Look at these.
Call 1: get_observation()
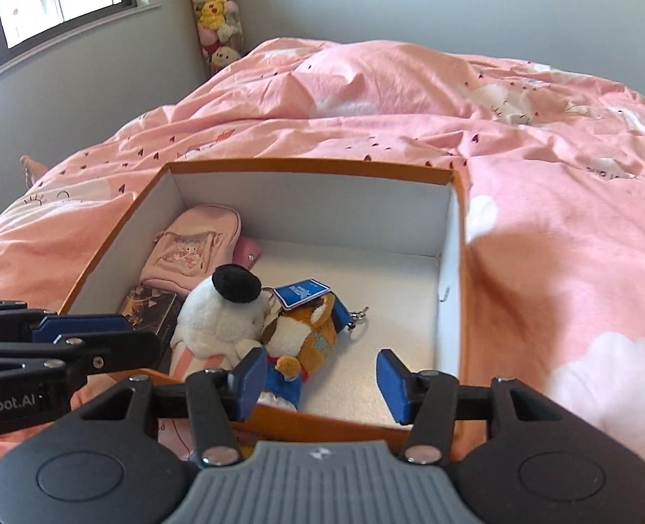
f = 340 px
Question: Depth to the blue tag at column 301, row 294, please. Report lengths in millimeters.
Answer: 263 mm

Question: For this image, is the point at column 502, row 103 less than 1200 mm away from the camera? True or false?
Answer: true

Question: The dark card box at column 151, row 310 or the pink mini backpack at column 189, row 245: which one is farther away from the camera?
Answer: the pink mini backpack

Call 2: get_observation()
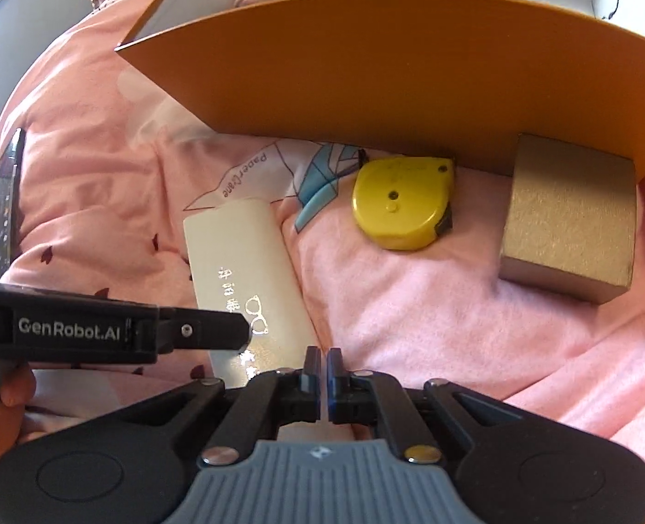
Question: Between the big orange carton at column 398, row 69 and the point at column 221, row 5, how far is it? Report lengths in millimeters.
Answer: 194 mm

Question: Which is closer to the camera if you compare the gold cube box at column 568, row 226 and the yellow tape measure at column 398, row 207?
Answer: the gold cube box

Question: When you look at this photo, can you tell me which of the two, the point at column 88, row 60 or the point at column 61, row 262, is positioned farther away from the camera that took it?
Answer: the point at column 88, row 60

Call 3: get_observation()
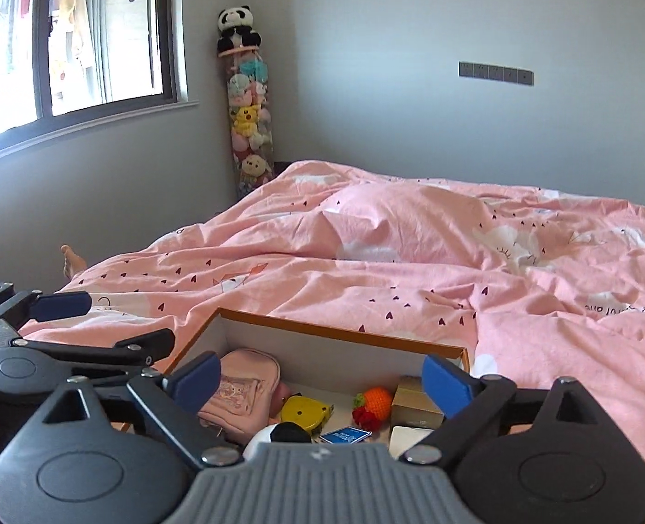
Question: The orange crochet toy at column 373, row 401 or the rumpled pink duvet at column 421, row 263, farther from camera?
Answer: the rumpled pink duvet

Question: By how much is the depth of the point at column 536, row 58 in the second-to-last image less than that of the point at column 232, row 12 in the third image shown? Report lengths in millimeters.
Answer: 1587 mm

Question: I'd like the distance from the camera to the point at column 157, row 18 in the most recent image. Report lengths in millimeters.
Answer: 1423 mm

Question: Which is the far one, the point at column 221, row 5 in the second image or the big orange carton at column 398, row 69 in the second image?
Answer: the point at column 221, row 5 in the second image

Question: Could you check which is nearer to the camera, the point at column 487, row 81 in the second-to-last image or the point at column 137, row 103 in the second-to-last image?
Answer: the point at column 487, row 81 in the second-to-last image

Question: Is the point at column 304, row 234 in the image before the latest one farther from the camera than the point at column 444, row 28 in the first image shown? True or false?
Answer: false

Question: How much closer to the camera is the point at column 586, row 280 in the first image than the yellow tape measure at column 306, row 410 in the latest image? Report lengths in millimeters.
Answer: 175 mm

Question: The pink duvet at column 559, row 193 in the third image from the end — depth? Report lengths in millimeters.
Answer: 272 mm

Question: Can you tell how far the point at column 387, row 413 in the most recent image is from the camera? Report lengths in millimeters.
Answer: 358 mm

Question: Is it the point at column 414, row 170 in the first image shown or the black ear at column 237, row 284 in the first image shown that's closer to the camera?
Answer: the black ear at column 237, row 284 in the first image shown

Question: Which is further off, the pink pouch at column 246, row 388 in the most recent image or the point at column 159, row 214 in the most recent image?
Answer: the point at column 159, row 214 in the most recent image

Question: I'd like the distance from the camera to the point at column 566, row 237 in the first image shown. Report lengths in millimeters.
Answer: 251 mm

